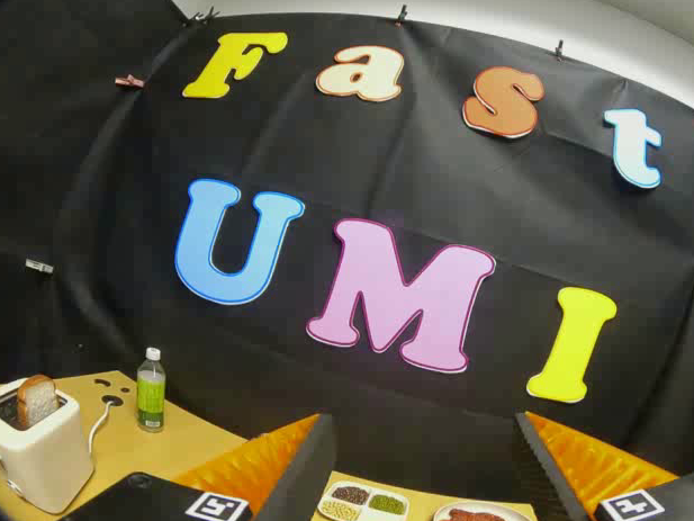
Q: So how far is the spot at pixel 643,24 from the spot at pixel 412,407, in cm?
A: around 188.4 centimeters
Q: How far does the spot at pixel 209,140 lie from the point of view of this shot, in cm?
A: around 94.2 centimeters
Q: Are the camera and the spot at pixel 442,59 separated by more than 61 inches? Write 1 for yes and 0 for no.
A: 0
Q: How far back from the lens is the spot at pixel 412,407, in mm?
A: around 718 millimeters
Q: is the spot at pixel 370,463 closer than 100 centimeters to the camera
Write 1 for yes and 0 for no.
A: 1
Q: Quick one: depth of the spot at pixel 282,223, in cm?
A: around 84.6 centimeters
